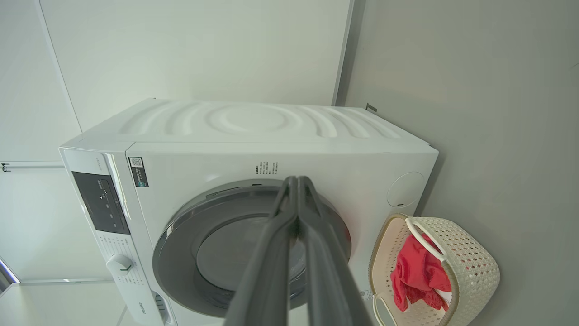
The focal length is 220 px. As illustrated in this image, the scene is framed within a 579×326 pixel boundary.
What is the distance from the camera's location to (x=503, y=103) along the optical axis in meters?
0.41

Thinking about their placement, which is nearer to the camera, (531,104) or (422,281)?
(531,104)

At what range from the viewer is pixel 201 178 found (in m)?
0.43

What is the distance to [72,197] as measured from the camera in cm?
101.1

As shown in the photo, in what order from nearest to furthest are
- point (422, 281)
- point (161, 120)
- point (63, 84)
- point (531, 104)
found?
point (531, 104) → point (422, 281) → point (161, 120) → point (63, 84)

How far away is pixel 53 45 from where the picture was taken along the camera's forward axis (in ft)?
2.49

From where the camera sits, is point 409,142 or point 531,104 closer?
point 531,104

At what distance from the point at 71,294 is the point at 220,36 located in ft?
5.29

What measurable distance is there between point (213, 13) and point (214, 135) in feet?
1.98

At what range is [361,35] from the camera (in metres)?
0.89

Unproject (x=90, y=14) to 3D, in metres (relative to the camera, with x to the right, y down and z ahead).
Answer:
(-0.687, -0.557, 0.733)

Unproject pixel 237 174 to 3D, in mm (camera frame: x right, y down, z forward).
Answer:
(-103, -5, 446)

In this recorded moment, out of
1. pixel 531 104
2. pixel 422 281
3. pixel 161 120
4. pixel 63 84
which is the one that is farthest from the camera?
pixel 63 84

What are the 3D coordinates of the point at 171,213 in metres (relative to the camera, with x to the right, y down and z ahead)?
(-0.241, 0.075, 0.452)

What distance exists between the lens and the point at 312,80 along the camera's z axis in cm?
95.8

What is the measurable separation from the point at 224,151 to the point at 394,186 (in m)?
0.39

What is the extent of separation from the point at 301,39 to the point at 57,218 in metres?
1.42

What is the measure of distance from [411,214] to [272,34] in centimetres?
79.6

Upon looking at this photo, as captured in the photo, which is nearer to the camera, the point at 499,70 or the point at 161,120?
the point at 499,70

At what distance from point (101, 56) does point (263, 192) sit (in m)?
0.89

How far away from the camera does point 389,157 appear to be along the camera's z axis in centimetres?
48.0

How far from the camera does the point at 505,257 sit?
40.5 centimetres

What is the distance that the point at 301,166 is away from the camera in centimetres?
46.8
